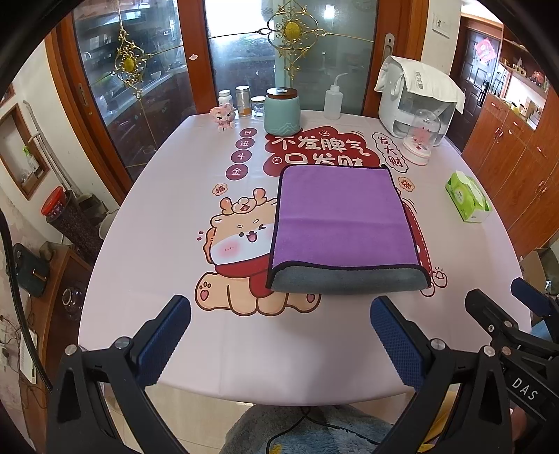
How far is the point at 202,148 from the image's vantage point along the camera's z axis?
1.909 ft

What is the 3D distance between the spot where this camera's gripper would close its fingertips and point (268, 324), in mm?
205

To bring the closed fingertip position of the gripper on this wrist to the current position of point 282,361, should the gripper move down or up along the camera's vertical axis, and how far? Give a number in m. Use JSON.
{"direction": "down", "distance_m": 0.148}

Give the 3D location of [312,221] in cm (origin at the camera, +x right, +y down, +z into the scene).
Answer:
(6.6, -2.9, 41.2)

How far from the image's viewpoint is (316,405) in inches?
9.46

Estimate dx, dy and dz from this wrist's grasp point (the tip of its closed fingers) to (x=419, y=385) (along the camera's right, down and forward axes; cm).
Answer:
(5.4, 2.2, -7.7)

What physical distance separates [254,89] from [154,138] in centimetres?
57.4

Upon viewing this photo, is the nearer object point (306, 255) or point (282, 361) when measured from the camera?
point (282, 361)

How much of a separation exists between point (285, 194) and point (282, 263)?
0.572 feet

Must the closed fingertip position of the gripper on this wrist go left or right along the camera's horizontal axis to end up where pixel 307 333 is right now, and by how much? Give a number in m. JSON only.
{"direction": "right", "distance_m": 0.045}

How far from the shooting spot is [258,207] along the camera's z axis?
44.1cm

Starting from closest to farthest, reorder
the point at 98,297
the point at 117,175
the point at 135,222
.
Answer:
1. the point at 98,297
2. the point at 135,222
3. the point at 117,175

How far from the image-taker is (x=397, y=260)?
36.0 cm

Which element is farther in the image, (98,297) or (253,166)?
(253,166)

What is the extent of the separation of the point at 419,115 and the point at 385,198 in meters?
0.31

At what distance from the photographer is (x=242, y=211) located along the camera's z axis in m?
0.44

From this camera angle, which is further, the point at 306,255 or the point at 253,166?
the point at 253,166

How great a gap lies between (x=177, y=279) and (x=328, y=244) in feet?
0.92

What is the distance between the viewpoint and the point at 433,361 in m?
0.06

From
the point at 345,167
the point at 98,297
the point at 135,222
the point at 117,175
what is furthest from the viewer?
the point at 117,175

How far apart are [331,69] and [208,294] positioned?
0.84m

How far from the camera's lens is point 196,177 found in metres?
0.50

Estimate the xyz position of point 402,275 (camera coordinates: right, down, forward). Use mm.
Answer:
(217, 68, 326)

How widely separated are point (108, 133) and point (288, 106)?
3.366 ft

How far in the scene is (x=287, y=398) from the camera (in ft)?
0.80

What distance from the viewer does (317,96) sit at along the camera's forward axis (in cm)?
71.9

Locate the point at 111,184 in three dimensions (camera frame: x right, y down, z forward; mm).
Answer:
(-1058, -331, 1042)
